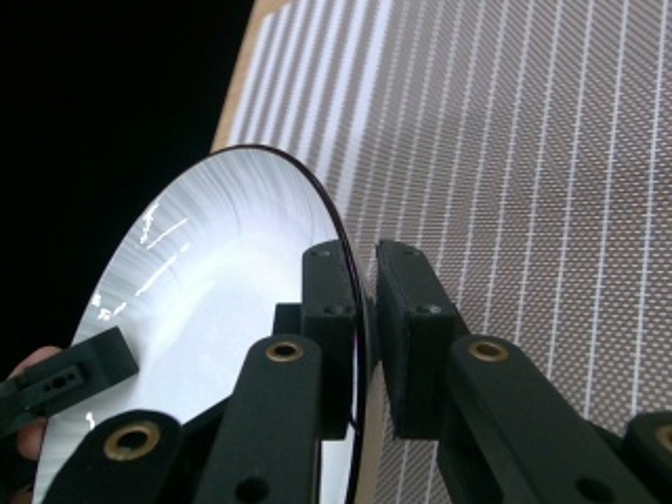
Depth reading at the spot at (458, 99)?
22.4 cm
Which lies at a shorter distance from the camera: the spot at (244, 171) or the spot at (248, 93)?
the spot at (244, 171)
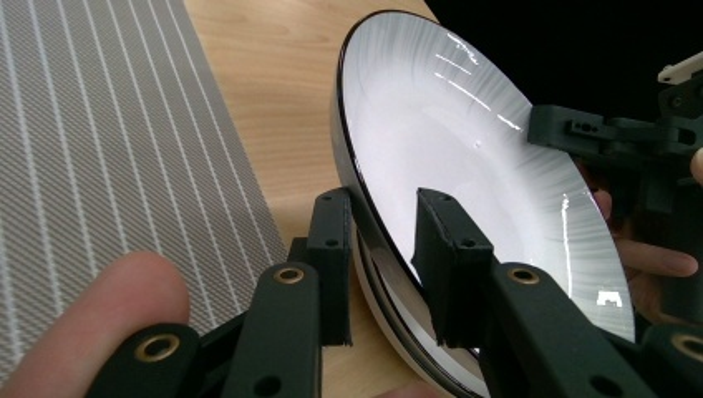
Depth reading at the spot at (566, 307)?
6.1 cm
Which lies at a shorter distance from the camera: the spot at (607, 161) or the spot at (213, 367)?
the spot at (213, 367)
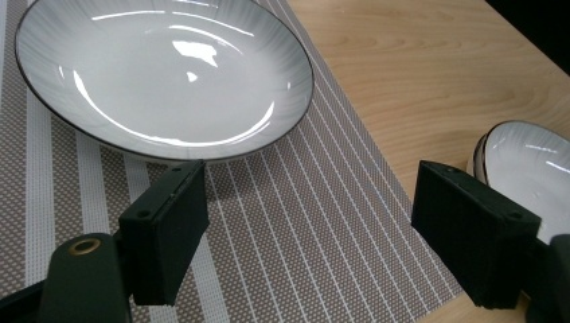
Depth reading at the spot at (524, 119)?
35.8 cm
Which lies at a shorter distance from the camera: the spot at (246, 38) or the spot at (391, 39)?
the spot at (246, 38)
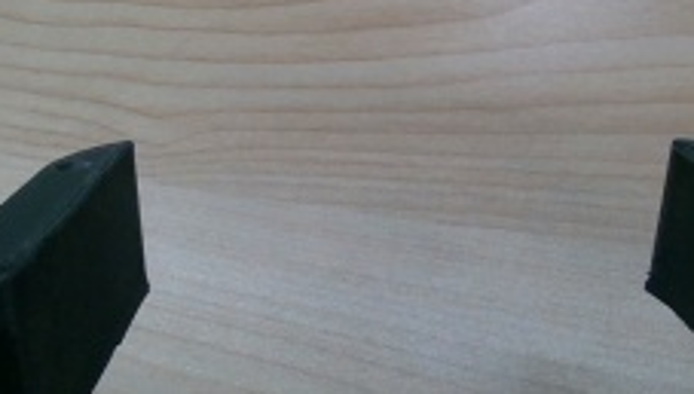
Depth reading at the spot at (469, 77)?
16.8 cm
